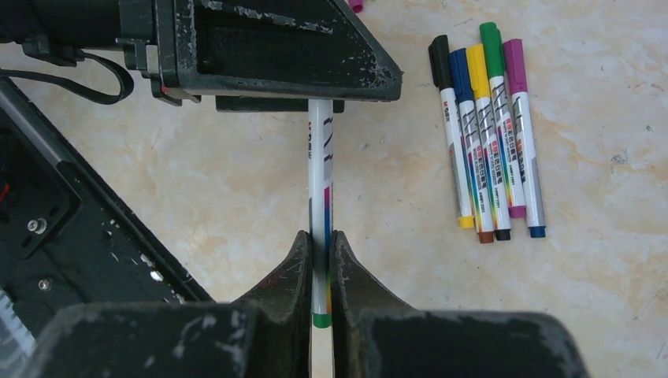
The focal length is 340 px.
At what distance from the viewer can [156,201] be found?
0.933 feet

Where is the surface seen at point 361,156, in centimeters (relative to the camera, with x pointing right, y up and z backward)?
(2.0, 2.6, -25.7)

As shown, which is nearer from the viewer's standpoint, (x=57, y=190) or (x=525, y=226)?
(x=525, y=226)

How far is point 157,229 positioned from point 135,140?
0.08 meters

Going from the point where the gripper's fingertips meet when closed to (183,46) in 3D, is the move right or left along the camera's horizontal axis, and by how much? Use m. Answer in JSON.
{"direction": "left", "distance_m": 0.042}

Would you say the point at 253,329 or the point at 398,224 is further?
the point at 398,224

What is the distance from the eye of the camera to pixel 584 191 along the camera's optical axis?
22.5 cm

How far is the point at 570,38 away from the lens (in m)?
0.24

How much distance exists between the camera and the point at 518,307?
0.22 metres

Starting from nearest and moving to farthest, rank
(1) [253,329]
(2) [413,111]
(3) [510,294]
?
(1) [253,329]
(3) [510,294]
(2) [413,111]

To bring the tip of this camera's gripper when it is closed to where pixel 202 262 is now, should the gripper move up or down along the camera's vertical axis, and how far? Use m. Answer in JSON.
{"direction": "down", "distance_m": 0.036}

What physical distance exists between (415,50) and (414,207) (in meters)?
0.12

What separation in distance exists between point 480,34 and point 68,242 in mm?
377

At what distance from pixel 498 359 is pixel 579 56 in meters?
0.28

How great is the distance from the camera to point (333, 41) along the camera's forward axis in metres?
0.13

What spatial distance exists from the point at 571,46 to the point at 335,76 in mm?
210

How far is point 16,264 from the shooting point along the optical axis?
290 millimetres

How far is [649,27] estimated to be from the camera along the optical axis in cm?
23.2

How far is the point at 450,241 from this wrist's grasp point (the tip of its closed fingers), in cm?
12.3

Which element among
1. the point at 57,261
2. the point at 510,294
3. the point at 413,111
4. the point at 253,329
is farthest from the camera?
the point at 57,261

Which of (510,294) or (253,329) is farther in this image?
(510,294)

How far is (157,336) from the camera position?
3.2 cm

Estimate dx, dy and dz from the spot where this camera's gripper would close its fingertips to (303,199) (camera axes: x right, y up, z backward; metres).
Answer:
(-0.019, 0.014, -0.112)

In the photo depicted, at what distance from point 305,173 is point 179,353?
234 millimetres

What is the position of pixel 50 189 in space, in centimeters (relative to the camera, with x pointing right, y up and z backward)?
(-24.8, 0.2, -29.3)

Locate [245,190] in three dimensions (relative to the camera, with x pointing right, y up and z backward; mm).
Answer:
(-71, 1, -271)

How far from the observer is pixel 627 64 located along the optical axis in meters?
0.23
